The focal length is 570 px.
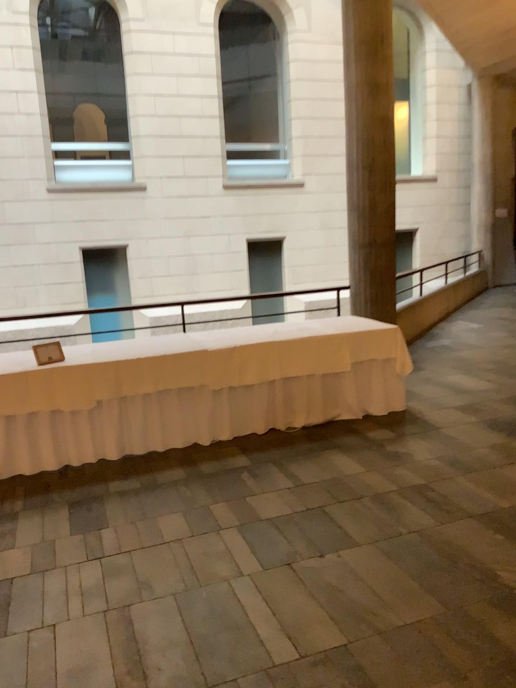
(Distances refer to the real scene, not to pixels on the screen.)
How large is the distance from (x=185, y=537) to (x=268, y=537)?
44 cm

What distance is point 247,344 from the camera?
4434 millimetres

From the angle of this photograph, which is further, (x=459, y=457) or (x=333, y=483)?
(x=459, y=457)

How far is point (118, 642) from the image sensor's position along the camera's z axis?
2252mm

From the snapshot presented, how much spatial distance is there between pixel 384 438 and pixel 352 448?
0.33 meters

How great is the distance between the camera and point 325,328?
482 cm

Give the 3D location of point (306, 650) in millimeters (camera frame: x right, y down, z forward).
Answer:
(185, 1174, 2148)

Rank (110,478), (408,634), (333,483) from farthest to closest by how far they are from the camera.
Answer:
(110,478) → (333,483) → (408,634)

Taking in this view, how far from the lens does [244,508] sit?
10.9ft

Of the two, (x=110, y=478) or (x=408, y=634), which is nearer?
(x=408, y=634)

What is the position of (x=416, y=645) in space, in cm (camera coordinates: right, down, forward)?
(59, 115, 214)

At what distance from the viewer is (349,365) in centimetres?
473

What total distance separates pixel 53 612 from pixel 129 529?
719 millimetres

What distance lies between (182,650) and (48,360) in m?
2.67

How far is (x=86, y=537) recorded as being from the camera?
3088mm

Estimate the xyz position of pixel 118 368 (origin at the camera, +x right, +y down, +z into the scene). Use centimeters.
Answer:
(-99, 23, 412)

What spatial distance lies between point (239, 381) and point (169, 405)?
0.56 m

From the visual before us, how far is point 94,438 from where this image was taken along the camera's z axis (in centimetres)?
414

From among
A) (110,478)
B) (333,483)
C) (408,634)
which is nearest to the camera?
(408,634)

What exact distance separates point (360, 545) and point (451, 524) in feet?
1.73

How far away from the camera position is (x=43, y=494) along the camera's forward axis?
3.66m

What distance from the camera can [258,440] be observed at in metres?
4.38
